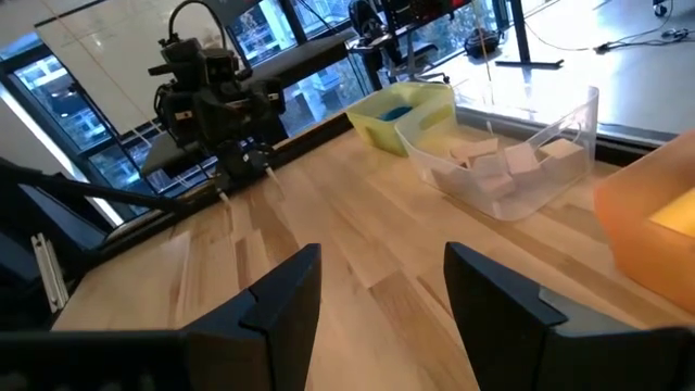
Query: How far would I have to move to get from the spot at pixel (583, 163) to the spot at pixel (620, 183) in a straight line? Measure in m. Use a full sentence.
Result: The direct distance between the spot at pixel (583, 163) and the spot at pixel (620, 183) works out to 0.102 meters.
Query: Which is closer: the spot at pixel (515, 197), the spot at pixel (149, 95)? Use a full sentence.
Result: When the spot at pixel (515, 197) and the spot at pixel (149, 95) are compared by distance to the camera, the closer is the spot at pixel (515, 197).
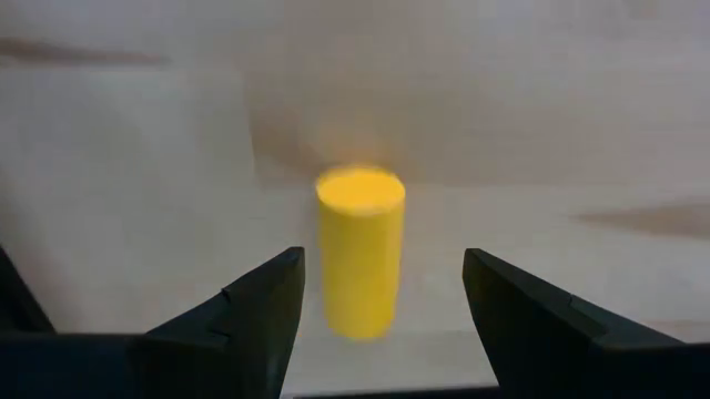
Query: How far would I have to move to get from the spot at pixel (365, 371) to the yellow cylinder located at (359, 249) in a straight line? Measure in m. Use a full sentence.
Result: The direct distance between the spot at pixel (365, 371) and the yellow cylinder located at (359, 249) works out to 0.115 meters.
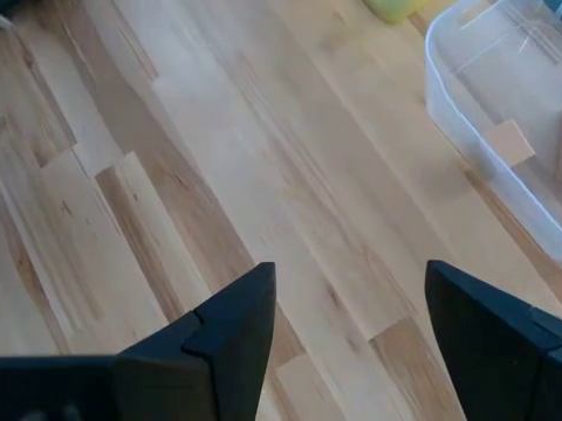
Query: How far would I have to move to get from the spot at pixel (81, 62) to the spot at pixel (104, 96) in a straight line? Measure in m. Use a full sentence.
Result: The direct distance between the spot at pixel (81, 62) and the spot at pixel (104, 96) works out to 0.048 meters.
